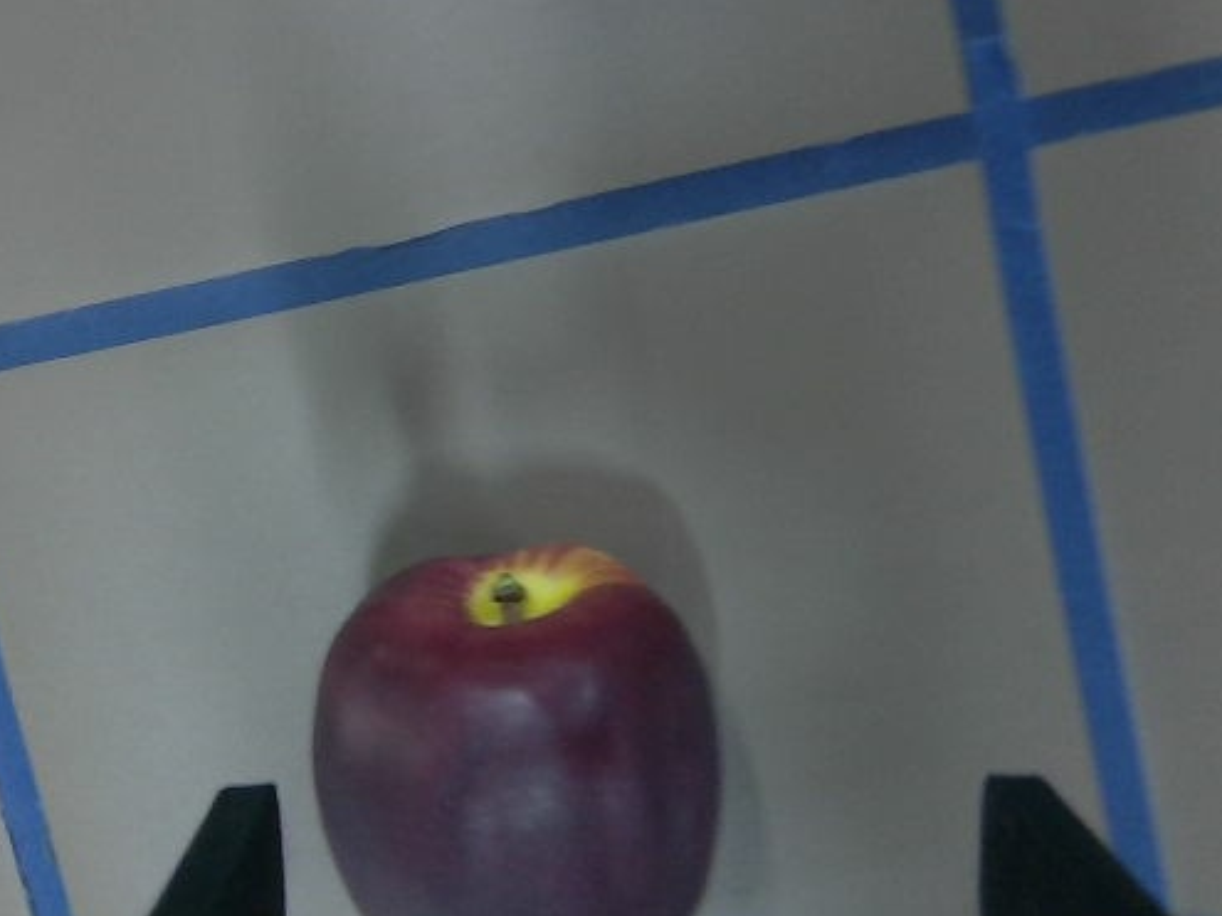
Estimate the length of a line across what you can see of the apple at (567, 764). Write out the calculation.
Physical size ≈ 7.5 cm
Edge pixels: (314, 764), (717, 764)
Size in the image = 717 - 314 = 403 px
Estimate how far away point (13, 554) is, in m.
0.263
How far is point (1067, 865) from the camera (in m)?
0.122
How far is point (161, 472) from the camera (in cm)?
25.9
